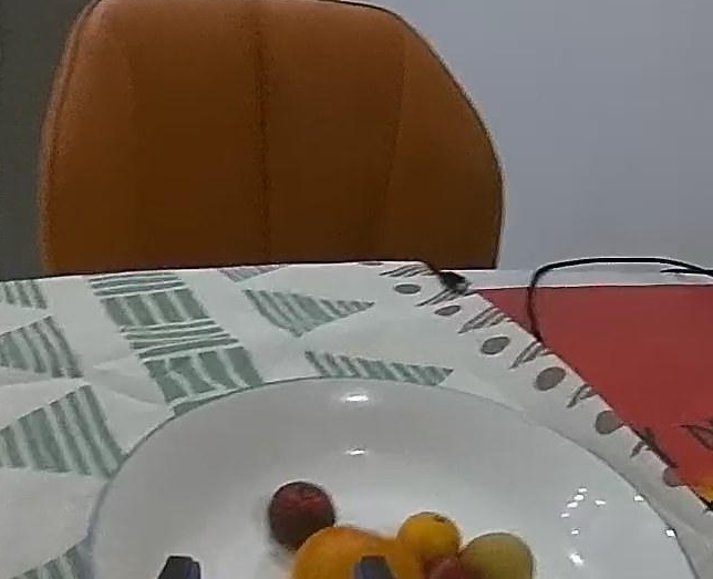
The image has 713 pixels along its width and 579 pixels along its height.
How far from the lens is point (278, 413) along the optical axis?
0.331 metres

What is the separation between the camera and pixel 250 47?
789mm

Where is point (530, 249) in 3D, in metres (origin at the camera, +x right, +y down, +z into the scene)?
(0.281, -0.067, 1.311)

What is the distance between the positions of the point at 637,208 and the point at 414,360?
0.752 meters

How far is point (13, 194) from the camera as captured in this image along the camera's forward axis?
1.598 metres

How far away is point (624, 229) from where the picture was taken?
112.4 cm

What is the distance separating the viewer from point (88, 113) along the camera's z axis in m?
0.646

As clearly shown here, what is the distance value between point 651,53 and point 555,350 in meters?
0.694

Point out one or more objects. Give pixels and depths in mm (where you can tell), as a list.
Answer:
- red-orange mat (677,329): 588 mm
- dark red fruit (300,514)
- yellow-green fruit (502,567): 280 mm
- white plate (577,462): 327 mm
- cable (620,260)

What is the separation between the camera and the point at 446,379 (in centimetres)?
44.3

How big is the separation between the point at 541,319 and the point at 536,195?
0.762 m

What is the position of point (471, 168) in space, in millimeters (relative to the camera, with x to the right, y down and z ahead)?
(119, -126, 848)

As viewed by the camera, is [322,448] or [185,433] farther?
[322,448]

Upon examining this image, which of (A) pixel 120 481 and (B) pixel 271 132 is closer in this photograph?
(A) pixel 120 481

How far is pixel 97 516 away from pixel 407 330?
27.0 centimetres

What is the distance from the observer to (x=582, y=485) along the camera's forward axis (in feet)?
1.050

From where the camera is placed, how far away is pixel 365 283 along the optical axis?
1.780ft

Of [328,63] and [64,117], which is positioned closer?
[64,117]
